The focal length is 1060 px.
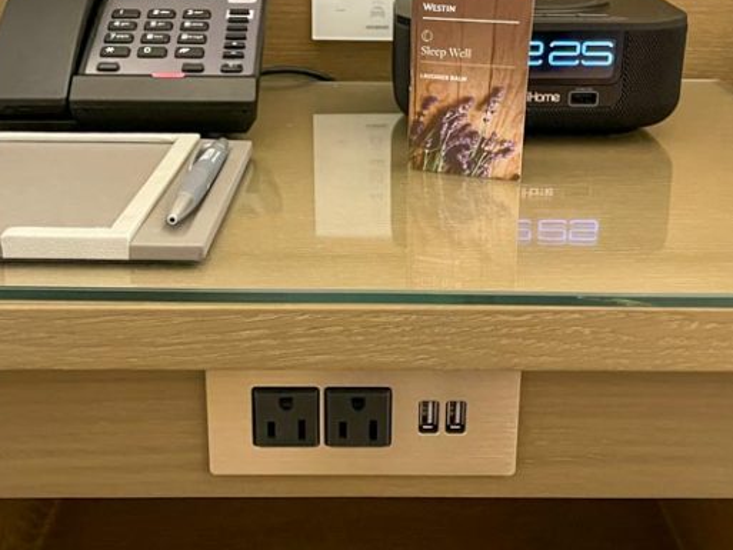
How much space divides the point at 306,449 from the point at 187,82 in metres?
0.28

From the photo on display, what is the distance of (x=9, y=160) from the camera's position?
0.61 metres

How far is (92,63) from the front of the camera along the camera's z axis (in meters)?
0.70

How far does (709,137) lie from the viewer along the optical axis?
0.74 meters

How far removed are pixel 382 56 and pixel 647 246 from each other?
0.45 metres

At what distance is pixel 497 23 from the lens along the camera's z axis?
0.60 meters

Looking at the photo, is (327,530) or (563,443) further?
(327,530)

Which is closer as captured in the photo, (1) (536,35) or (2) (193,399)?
(2) (193,399)

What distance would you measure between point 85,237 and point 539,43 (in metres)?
0.34

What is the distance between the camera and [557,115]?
0.71 meters

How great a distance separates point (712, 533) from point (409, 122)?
0.45 metres

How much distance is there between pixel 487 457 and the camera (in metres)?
0.52

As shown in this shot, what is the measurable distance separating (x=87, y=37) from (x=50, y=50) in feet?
0.10

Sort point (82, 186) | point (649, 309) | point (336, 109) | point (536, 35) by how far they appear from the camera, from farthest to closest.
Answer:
point (336, 109), point (536, 35), point (82, 186), point (649, 309)

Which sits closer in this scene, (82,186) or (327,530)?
(82,186)

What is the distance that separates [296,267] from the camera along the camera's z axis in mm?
497

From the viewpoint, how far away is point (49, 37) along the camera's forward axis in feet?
2.32

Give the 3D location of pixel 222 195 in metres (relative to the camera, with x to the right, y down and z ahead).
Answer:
(-0.08, -0.04, 0.56)

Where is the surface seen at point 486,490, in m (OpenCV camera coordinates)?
(0.06, 0.11, 0.54)

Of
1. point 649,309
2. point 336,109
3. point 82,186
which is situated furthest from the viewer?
point 336,109

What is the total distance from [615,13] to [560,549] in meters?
0.46

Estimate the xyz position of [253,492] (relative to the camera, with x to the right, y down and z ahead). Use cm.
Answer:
(-6, 11, 54)

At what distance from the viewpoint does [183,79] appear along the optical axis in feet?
2.26
